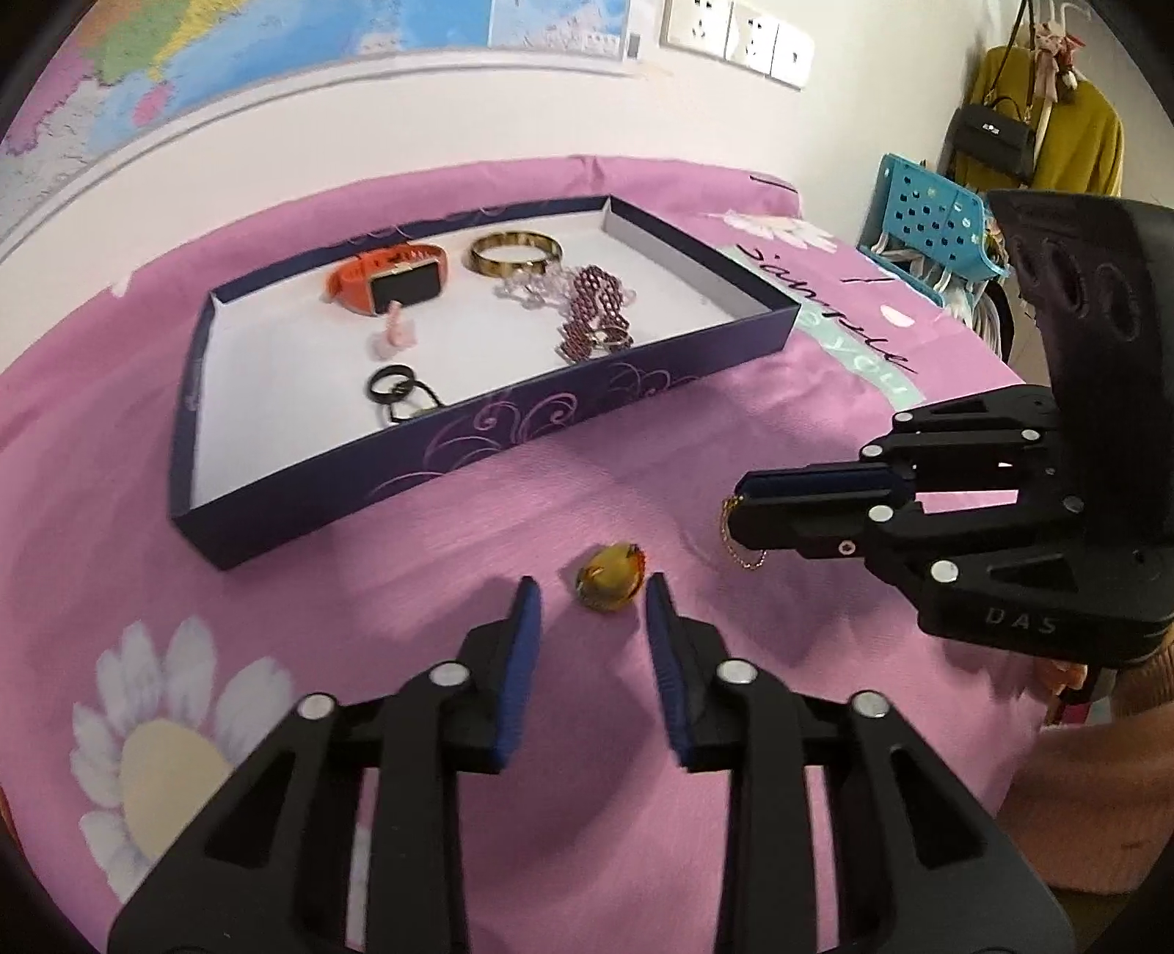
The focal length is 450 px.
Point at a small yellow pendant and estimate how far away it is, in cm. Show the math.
Pixel: (609, 581)
Edges: (586, 606), (640, 547)
Size in pixels = √((640 - 586)² + (606 - 547)²) = 80 px
True size ≈ 2.4 cm
Distance = focal length · true size / size in pixels = 450 · 2.4 / 80 = 13.5 cm
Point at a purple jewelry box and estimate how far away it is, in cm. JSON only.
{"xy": [234, 521], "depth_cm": 10.9}
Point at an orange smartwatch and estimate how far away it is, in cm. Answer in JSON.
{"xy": [401, 273], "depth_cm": 20.7}
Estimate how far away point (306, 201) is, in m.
0.252
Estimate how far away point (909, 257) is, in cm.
64.7
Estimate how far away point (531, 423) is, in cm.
16.4
